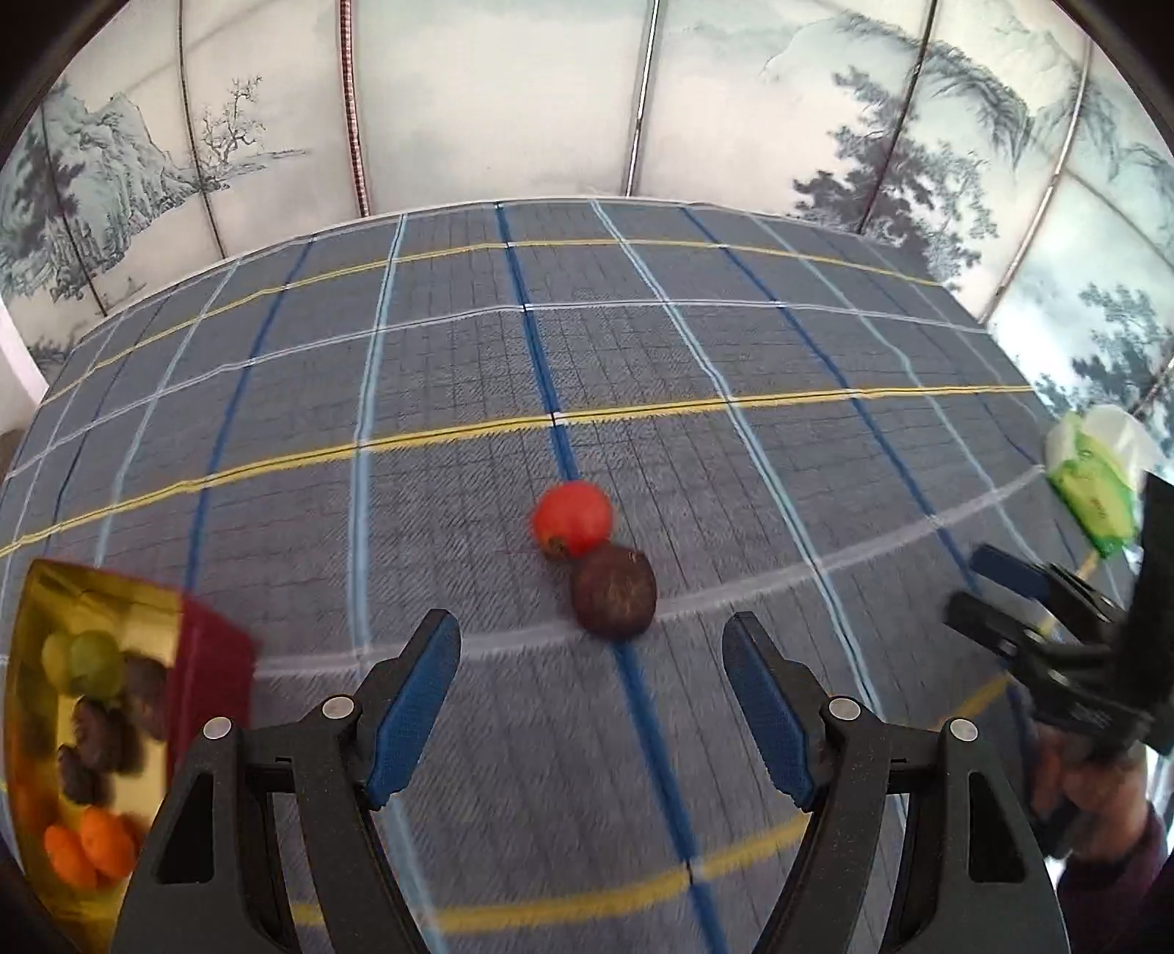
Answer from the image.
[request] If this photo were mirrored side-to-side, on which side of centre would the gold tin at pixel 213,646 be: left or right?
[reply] Right
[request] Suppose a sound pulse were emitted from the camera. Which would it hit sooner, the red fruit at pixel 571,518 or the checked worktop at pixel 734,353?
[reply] The red fruit
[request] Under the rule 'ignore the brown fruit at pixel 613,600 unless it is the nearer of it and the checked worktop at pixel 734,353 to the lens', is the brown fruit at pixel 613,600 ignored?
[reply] No
